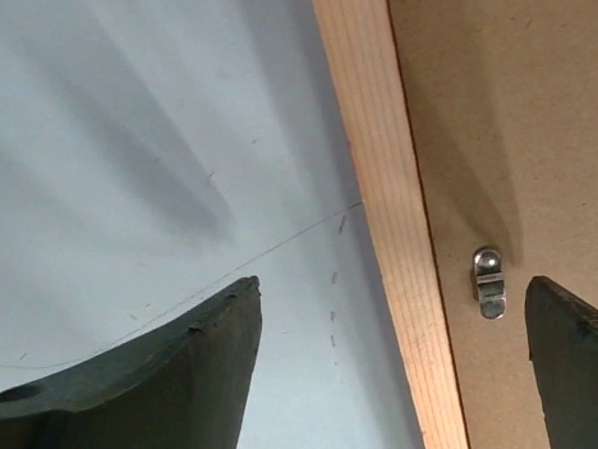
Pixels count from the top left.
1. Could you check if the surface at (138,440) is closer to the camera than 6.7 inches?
Yes.
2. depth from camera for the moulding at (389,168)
5.4 inches.
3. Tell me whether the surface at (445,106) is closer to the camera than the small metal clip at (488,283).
Yes.
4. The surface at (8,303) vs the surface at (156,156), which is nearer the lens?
The surface at (156,156).
